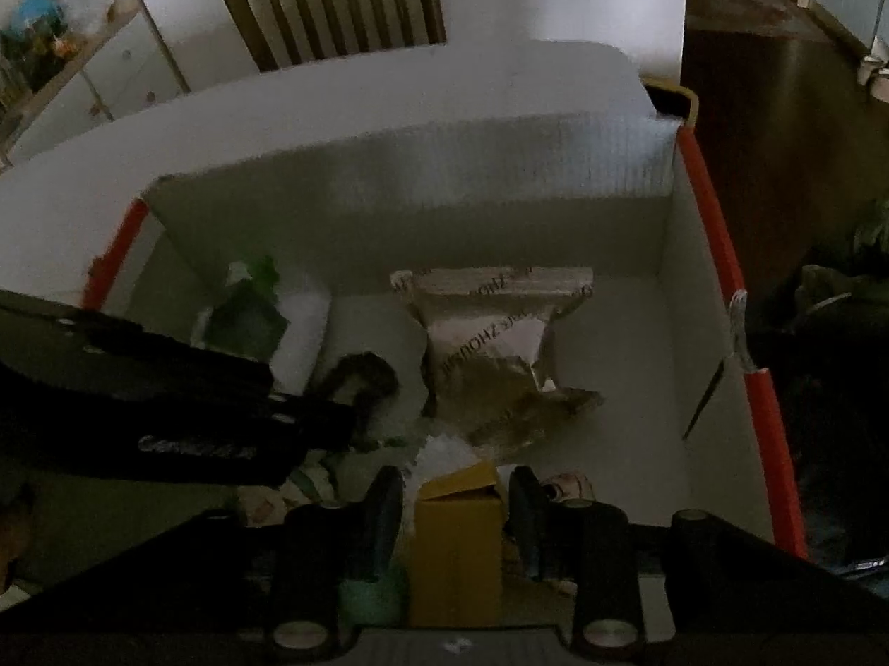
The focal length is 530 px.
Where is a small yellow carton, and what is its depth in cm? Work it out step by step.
Location: (458, 547)
Endpoints: (410, 542), (501, 545)
Apparent span = √((501 − 410)² + (545 − 542)²) = 91 px
Actual span ≈ 3.1 cm
Depth = focal length × actual span ÷ apparent span = 530 × 3.1 ÷ 91 = 18.1 cm
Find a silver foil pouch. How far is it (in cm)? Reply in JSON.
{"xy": [497, 335], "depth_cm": 22.5}
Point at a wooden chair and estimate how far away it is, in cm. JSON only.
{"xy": [338, 0], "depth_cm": 90.9}
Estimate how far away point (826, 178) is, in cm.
124.8
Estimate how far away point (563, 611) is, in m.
0.206
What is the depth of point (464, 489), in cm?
18.0
